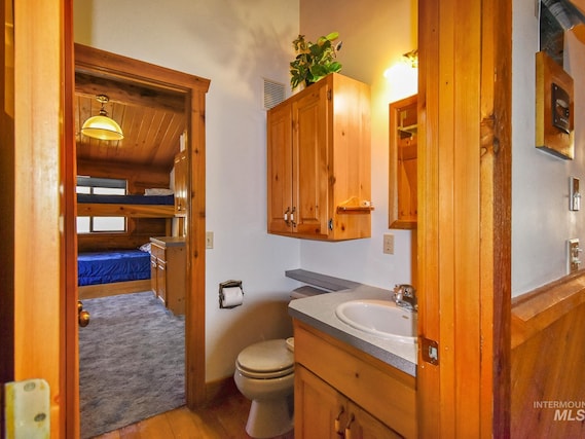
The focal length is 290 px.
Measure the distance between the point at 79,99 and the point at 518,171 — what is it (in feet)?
14.3

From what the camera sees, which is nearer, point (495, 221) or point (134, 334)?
point (495, 221)

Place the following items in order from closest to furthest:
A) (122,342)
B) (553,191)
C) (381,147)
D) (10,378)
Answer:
(10,378) < (553,191) < (381,147) < (122,342)

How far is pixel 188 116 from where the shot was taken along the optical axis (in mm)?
1939

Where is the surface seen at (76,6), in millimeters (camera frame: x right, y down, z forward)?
(-1171, -1151, 1531)

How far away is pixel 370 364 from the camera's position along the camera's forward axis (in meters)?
1.00

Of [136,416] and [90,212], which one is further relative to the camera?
[90,212]

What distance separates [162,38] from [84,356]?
270cm

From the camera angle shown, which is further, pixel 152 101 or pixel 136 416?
pixel 152 101

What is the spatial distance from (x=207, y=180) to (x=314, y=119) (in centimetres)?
82

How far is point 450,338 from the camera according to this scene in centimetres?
73

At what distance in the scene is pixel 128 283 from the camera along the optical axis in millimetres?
4544

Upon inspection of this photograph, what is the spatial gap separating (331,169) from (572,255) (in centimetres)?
108

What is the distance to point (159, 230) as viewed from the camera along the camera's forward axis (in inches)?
241

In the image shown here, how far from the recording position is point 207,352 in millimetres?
1978

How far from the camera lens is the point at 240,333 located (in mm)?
2143

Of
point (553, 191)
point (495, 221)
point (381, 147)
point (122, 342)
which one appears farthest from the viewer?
point (122, 342)

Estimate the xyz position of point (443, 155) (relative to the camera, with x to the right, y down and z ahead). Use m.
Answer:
(0.37, -0.16, 0.73)

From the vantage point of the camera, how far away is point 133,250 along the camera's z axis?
558cm

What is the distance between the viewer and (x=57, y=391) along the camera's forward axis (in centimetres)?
35

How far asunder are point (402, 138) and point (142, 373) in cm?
258

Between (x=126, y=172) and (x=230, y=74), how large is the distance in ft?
15.3

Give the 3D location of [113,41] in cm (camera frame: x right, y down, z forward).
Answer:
(-105, -105, 167)
